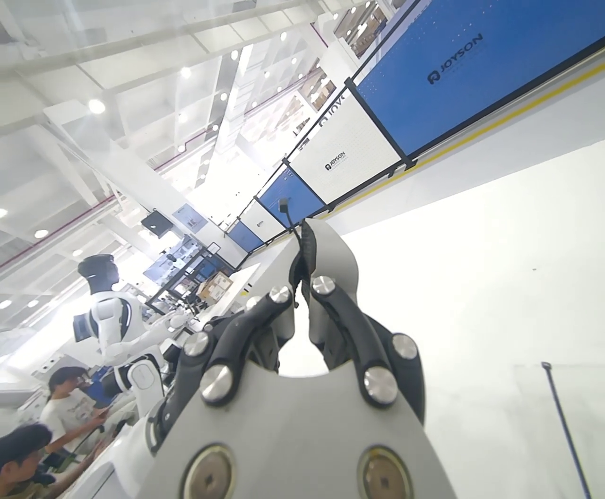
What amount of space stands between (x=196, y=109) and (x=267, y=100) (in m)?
2.144

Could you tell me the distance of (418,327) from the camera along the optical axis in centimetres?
30.4

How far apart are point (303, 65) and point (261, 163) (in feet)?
12.162

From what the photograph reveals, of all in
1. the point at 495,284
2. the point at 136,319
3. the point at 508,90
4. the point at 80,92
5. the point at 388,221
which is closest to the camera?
the point at 495,284

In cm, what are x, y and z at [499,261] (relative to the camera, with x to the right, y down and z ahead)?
(25.7, 3.1, 28.5)

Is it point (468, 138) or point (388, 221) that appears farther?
point (468, 138)

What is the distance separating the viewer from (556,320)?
0.207 meters

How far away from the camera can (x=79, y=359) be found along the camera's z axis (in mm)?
4414

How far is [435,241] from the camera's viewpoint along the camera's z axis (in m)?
0.397

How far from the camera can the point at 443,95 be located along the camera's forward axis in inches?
70.72

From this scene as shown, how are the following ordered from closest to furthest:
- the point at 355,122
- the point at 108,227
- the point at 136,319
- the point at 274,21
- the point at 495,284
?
the point at 495,284 < the point at 136,319 < the point at 355,122 < the point at 108,227 < the point at 274,21

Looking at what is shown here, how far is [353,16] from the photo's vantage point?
6589 mm

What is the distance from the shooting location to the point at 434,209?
46.5cm

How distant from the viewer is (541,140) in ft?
4.013

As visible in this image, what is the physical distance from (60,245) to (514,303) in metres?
8.240

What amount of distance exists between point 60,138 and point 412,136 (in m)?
6.310

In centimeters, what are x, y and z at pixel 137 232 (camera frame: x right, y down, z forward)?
(-456.4, -15.9, 567.9)

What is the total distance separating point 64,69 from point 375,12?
7823 millimetres

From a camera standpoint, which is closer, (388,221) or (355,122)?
(388,221)

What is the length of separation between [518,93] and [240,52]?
280.65 inches

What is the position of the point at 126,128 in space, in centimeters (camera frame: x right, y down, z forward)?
(-443.3, -270.8, 517.1)

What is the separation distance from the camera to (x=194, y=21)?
17.098 ft
